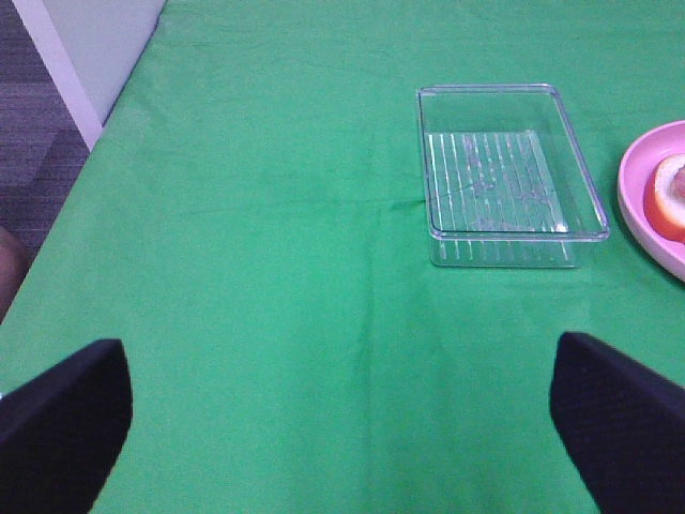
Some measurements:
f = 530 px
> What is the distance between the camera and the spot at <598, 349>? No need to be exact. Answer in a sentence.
Seen from the camera, the spot at <598, 349> lies at a depth of 11 cm.
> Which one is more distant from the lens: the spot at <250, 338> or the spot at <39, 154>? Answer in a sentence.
Of the pair the spot at <250, 338> and the spot at <39, 154>, the one farther out is the spot at <39, 154>.
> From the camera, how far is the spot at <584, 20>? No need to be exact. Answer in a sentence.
From the lens, the spot at <584, 20> is about 68 cm away.
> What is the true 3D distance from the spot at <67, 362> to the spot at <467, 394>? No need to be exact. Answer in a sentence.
Taking depth into account, the spot at <67, 362> and the spot at <467, 394> are 32 cm apart.
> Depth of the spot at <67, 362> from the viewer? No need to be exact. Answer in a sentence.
The spot at <67, 362> sits 10 cm from the camera.
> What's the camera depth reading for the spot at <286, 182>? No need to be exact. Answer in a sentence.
The distance from the camera to the spot at <286, 182> is 51 cm.
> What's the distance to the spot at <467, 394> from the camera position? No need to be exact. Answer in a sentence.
Seen from the camera, the spot at <467, 394> lies at a depth of 37 cm.
